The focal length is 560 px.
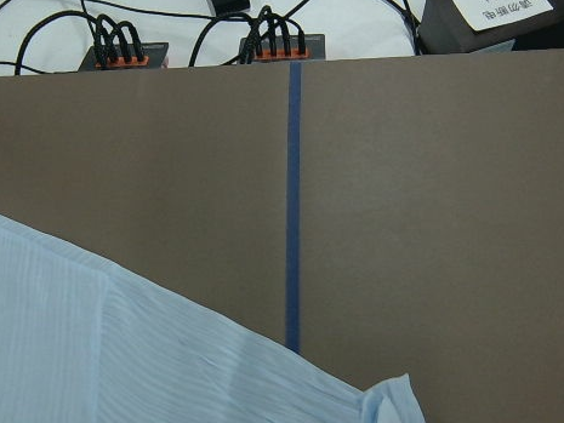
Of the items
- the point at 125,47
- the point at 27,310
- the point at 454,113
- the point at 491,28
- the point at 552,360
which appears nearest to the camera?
the point at 552,360

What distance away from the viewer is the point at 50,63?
652mm

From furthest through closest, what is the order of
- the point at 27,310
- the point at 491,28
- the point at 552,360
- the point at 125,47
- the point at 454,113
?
the point at 125,47 > the point at 491,28 > the point at 454,113 > the point at 27,310 > the point at 552,360

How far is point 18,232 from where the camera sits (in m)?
0.438

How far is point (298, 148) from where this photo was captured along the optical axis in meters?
0.458

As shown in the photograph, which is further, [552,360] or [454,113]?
[454,113]

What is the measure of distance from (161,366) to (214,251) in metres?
0.093

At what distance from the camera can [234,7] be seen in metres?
0.661

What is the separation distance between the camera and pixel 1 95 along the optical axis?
0.500 metres

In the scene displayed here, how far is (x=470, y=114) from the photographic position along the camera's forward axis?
463 mm

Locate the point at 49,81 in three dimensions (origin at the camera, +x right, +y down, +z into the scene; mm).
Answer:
(-212, -119, 504)

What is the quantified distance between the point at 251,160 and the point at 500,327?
221 millimetres

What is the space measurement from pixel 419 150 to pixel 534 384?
188 mm

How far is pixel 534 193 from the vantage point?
16.92 inches

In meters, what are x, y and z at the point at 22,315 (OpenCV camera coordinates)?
(-0.193, 0.078, 0.406)

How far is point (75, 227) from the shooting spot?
43.9 cm

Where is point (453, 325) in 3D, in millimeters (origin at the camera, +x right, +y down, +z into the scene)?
(117, 78, 390)

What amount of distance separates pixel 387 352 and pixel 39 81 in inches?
15.07

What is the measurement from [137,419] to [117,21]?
19.38 inches

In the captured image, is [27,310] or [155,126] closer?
[27,310]

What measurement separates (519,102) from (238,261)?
260mm

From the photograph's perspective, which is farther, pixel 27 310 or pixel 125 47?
pixel 125 47

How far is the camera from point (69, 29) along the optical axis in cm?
67.3
